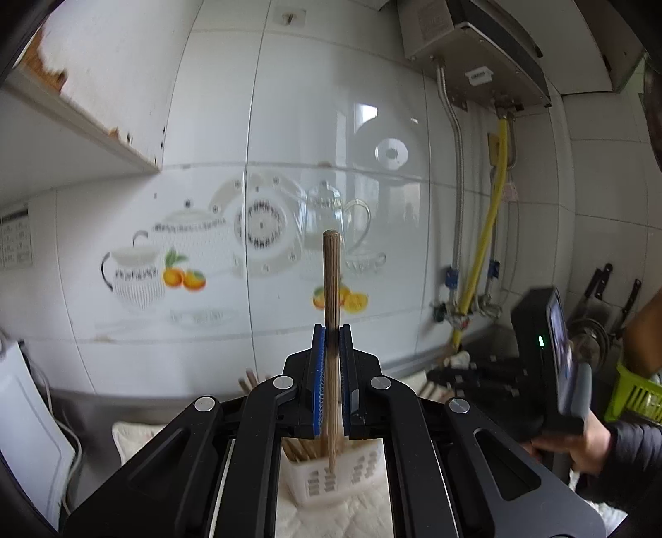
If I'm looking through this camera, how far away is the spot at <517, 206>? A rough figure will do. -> About 21 in.
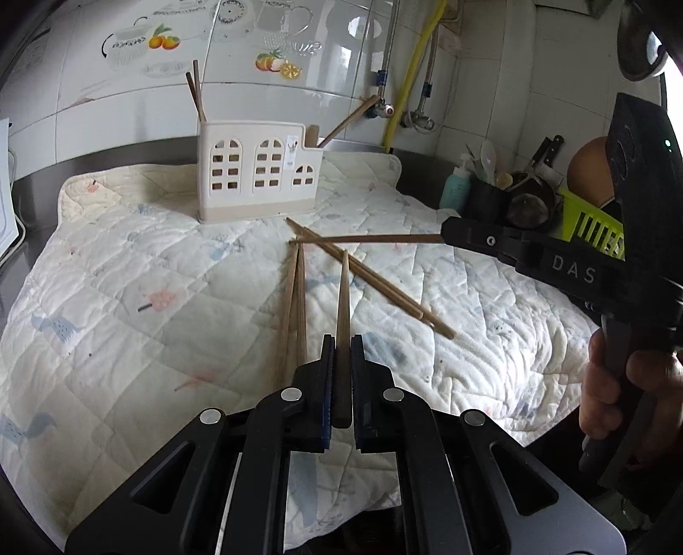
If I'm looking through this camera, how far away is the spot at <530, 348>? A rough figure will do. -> About 9 in.
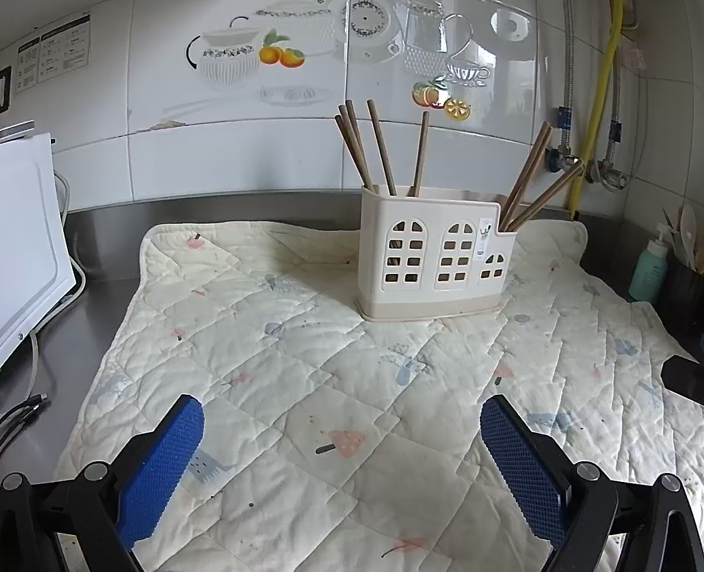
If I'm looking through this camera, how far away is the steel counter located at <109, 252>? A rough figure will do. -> About 18 in.
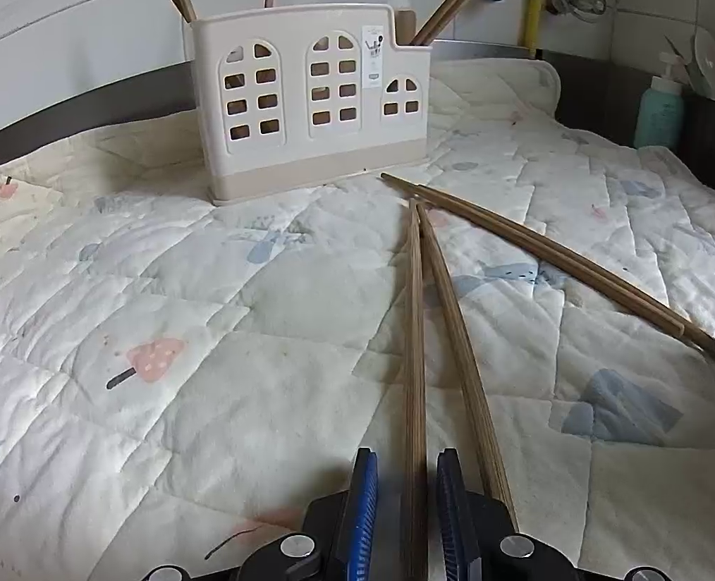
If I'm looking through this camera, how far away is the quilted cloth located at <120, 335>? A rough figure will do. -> About 7 in.
